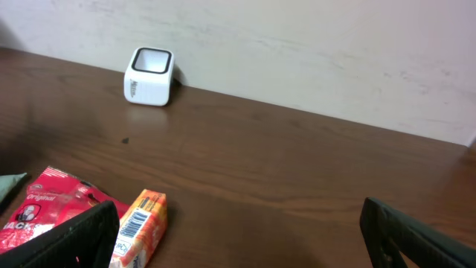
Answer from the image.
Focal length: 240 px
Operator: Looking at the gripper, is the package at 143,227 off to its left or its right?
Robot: Left.
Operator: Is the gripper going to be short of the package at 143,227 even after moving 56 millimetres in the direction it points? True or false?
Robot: True.
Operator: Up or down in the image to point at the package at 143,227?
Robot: Down.
